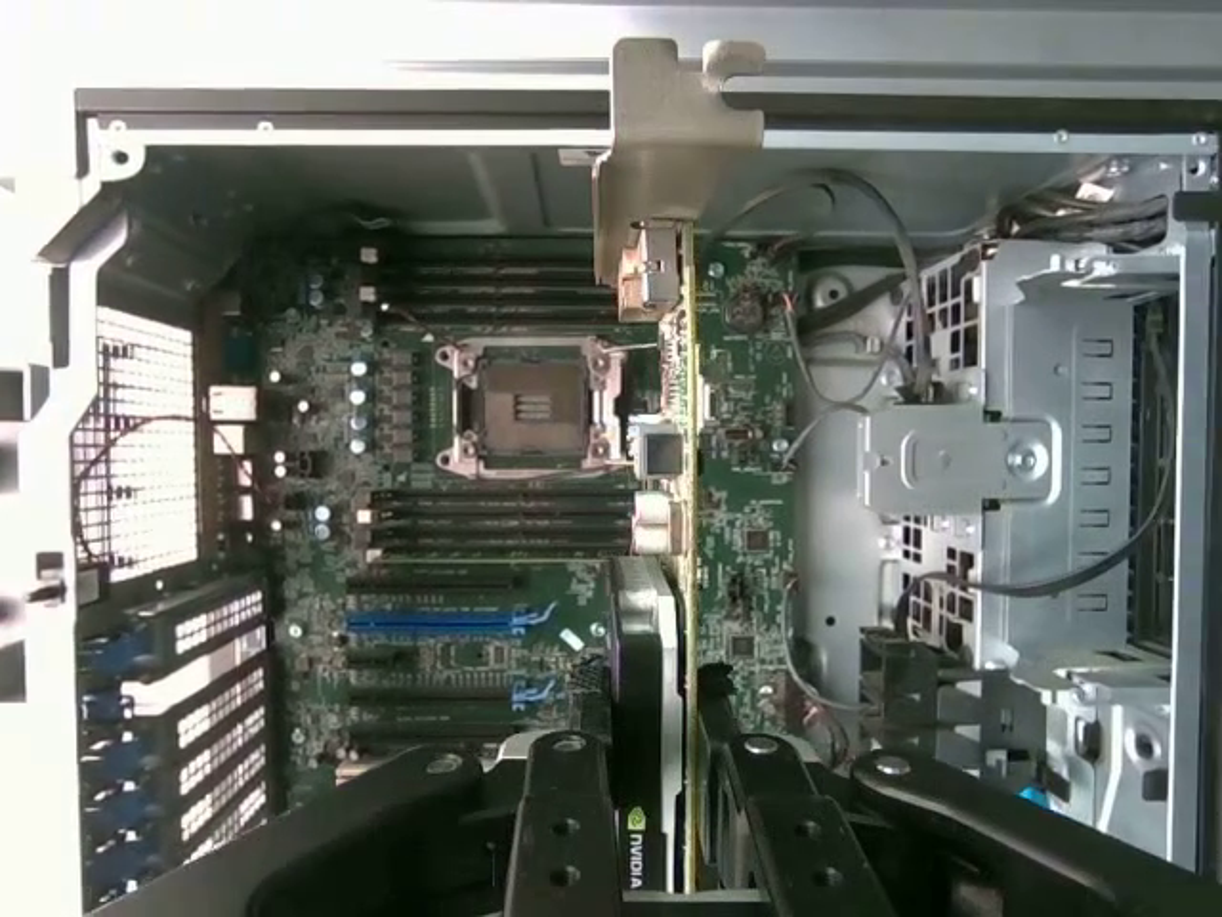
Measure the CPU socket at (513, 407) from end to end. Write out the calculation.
Real size ~ 8.6 cm
Opposite edges: (453, 407), (613, 407)
Size in the image = 613 - 453 = 160 px
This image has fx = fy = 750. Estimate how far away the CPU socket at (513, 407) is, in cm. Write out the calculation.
Distance from the camera = focal length * real size / size in the image = 750 * 8.6 / 160 = 40.3 cm
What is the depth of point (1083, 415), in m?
0.335
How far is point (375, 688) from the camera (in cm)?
40.9
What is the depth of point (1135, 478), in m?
0.337
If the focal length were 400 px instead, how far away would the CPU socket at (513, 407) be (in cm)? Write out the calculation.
Distance from the camera = focal length * real size / size in the image = 400 * 8.6 / 160 = 21.5 cm
